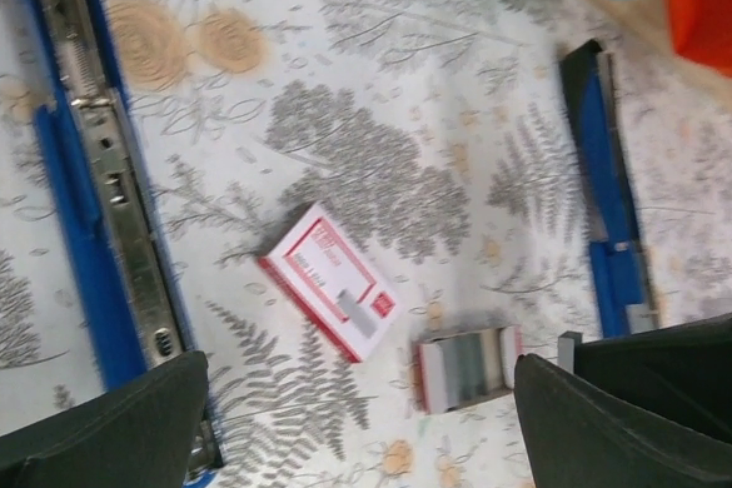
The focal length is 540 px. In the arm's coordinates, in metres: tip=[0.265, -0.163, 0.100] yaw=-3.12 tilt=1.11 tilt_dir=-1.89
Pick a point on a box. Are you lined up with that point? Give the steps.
Box: at (328, 277)
Spot straight below the gripper: (236, 364)
Gap right in the image ≈ 0.037 m
Gap up in the image ≈ 0.039 m
Image right, in the arm's axes = (cos(yaw), sin(yaw)) = (cos(-3.12), sin(-3.12)) = (-1.000, -0.022)
Image up, in the arm's axes = (-sin(yaw), cos(yaw)) = (0.022, -1.000)
Move = gap right * image right + gap up * image up = 0.037 * (-1.000, -0.022) + 0.039 * (0.022, -1.000) = (-0.036, -0.040) m
New position = tip + move = (0.265, -0.163) + (-0.036, -0.040) = (0.229, -0.203) m
Distance to move = sqrt((-0.036)^2 + (-0.040)^2) = 0.054 m
Lined up (within 0.02 m)? 0.054 >= 0.02, so no
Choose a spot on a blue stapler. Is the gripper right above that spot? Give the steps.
Blue stapler: at (106, 213)
Spot straight below the gripper: (236, 364)
Gap right in the image ≈ -0.058 m
Gap up in the image ≈ 0.048 m
Image right, in the arm's axes = (cos(yaw), sin(yaw)) = (cos(-3.12), sin(-3.12)) = (-1.000, -0.022)
Image up, in the arm's axes = (-sin(yaw), cos(yaw)) = (0.022, -1.000)
Move = gap right * image right + gap up * image up = -0.058 * (-1.000, -0.022) + 0.048 * (0.022, -1.000) = (0.059, -0.047) m
New position = tip + move = (0.265, -0.163) + (0.059, -0.047) = (0.324, -0.210) m
Distance to move = sqrt(0.059^2 + (-0.047)^2) = 0.075 m
Lined up (within 0.02 m)? 0.075 >= 0.02, so no
